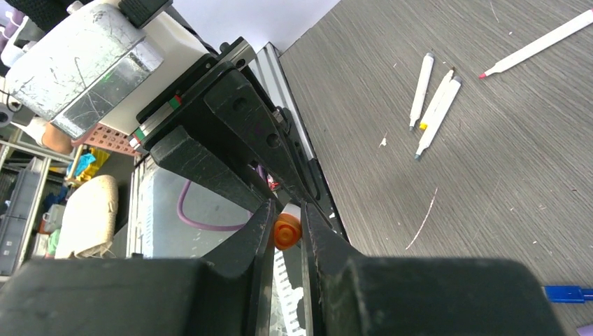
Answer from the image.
lens-to-spot at pixel (159, 234) distance	70.5 cm
the spot at pixel (179, 250) camera range	62.7 cm
nearer of the spot at pixel (572, 279) and the spot at pixel (208, 148)	the spot at pixel (208, 148)
the spot at pixel (75, 80) distance from lens	9.4 cm
the spot at pixel (443, 29) camera depth	40.9 cm
distance between the spot at pixel (75, 80) and the spot at pixel (208, 148)	6.9 cm
depth at the spot at pixel (190, 161)	15.4 cm
